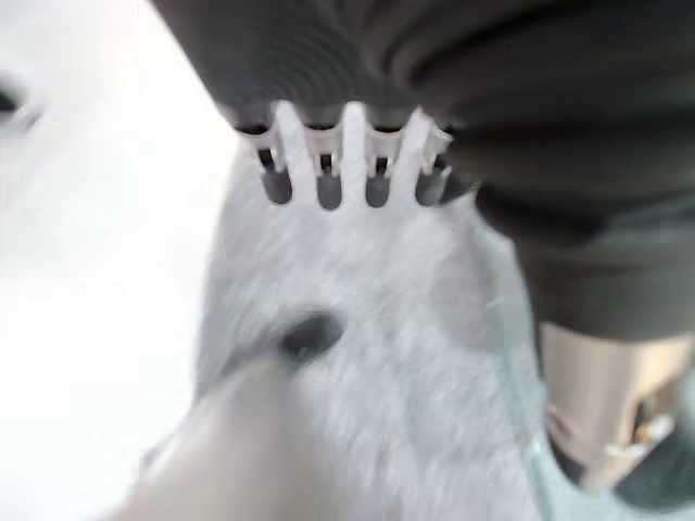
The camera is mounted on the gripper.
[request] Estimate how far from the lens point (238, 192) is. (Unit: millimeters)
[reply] The depth is 637 mm.
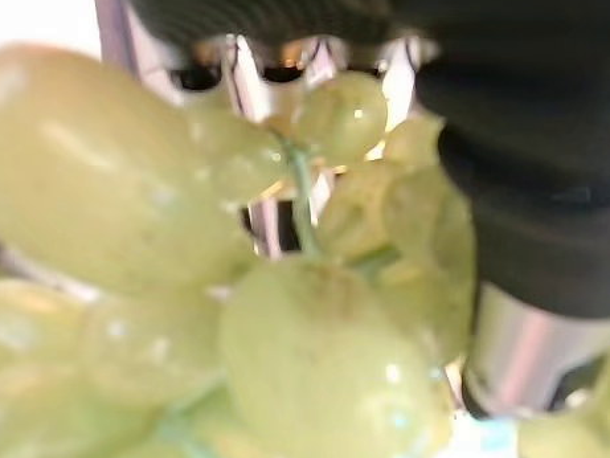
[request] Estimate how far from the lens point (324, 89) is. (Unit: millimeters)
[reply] The depth is 107 mm.
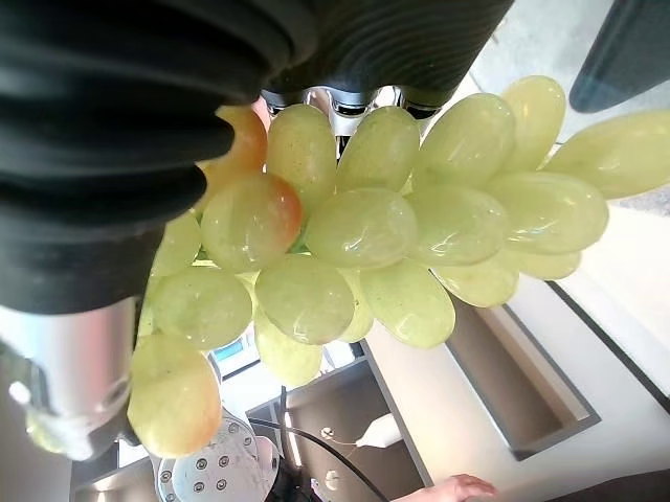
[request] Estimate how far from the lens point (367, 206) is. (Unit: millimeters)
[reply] The depth is 88 mm.
